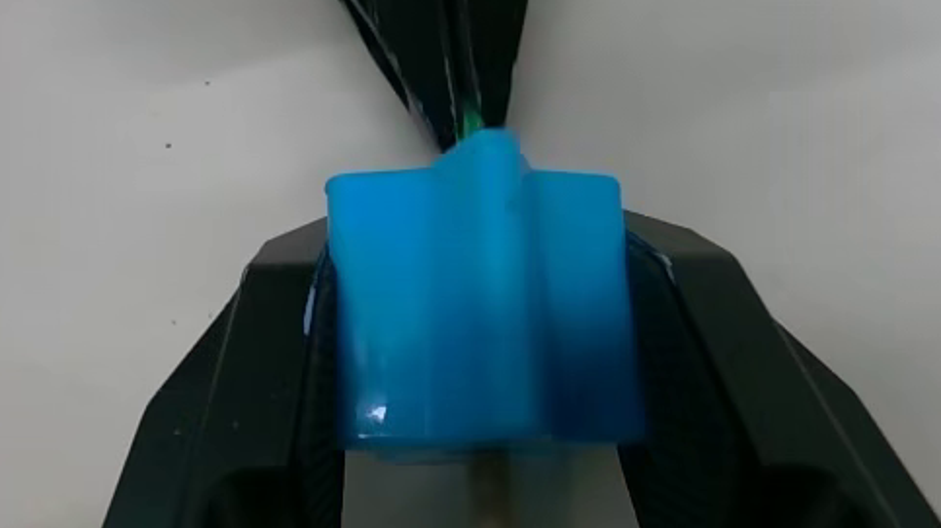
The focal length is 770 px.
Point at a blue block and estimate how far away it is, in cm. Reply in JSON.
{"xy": [478, 332], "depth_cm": 7.2}
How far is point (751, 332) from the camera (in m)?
0.066
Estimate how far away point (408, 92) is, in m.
0.093
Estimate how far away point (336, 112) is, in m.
0.112
